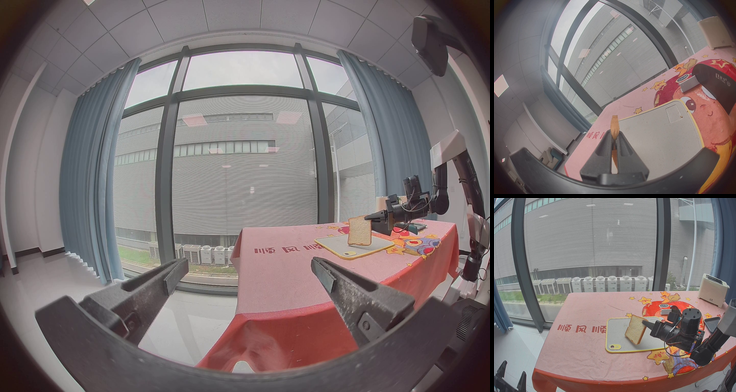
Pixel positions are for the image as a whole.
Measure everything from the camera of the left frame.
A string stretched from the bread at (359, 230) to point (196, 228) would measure 1171 mm.
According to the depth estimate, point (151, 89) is 1109 mm from the camera.
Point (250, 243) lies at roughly 482 mm from the camera.
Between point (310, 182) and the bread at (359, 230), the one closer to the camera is the bread at (359, 230).
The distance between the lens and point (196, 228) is 1157 mm.
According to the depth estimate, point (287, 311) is 151 mm from the camera.
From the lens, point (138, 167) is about 1116 mm away.
